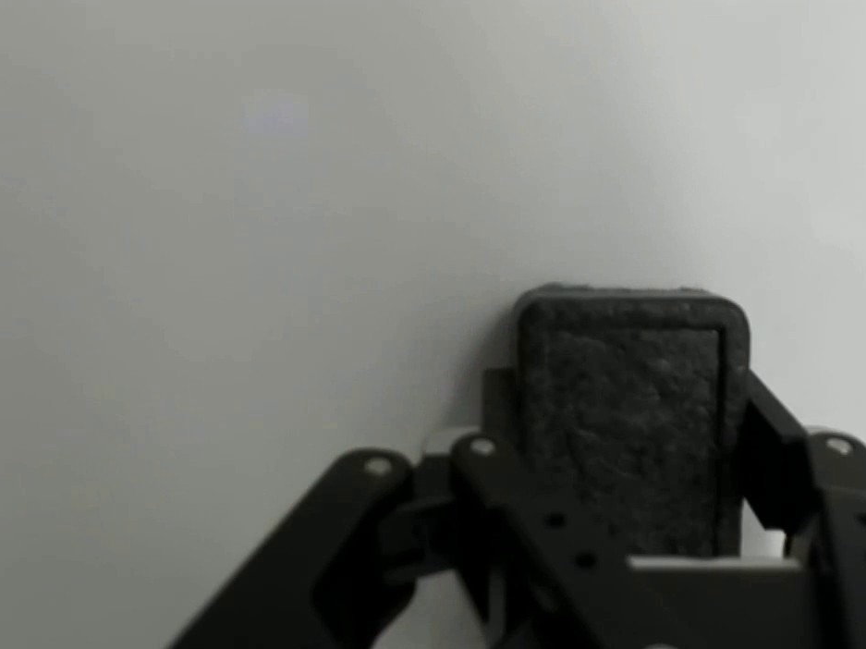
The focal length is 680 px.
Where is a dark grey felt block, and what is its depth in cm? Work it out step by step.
Location: (630, 363)
Endpoints: (626, 541), (633, 290)
Span in the image = sqrt((633 - 626)^2 + (541 - 290)^2) = 251 px
Real span: about 5.5 cm
Distance = focal length * real span / span in the image = 680 * 5.5 / 251 = 14.9 cm
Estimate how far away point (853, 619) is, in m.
0.07
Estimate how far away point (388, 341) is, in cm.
18.5
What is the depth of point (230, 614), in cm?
8.4
